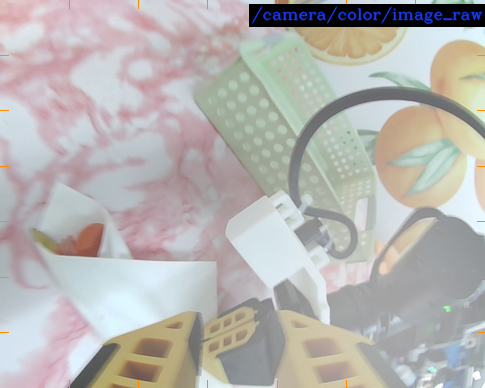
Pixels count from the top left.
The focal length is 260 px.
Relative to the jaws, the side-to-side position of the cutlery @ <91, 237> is 3 in to the left.
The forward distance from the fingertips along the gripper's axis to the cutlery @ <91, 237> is 2 in.
